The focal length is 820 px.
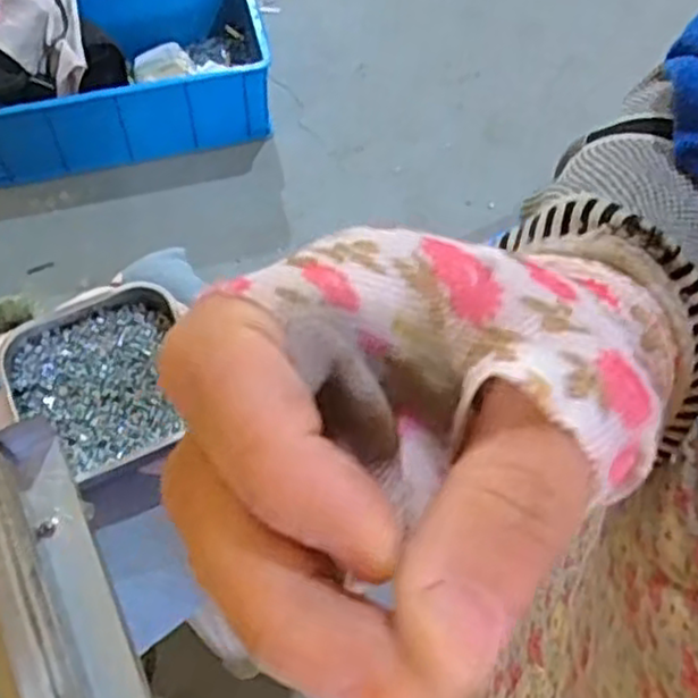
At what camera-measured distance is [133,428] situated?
0.779 metres

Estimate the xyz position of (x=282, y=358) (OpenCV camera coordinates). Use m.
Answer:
(-0.011, 0.001, 0.128)

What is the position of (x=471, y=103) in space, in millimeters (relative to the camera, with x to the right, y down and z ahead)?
(257, -515, 1694)

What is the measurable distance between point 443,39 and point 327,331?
168.3 centimetres

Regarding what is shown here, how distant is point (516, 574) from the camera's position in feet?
0.406

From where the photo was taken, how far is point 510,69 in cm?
170.0

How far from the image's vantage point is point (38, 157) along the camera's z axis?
153.0 centimetres

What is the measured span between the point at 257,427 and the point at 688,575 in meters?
0.155

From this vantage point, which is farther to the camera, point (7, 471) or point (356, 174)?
point (356, 174)

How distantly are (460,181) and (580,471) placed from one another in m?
1.611

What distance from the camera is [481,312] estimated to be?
0.497 ft

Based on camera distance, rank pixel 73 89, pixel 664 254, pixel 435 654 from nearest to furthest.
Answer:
pixel 435 654
pixel 664 254
pixel 73 89

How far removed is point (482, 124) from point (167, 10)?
70.3 cm

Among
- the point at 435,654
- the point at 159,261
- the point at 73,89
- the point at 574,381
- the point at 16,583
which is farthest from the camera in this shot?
the point at 73,89

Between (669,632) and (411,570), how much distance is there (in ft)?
0.456

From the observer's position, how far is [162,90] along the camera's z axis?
1459 mm

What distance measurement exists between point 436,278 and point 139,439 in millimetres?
670

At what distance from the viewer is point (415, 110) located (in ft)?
5.502

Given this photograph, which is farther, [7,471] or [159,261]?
[159,261]

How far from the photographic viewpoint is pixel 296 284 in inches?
5.34

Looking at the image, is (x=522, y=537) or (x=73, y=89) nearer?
(x=522, y=537)

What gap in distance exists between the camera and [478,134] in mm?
1703

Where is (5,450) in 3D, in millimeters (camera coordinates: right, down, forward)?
(-209, 61, 491)
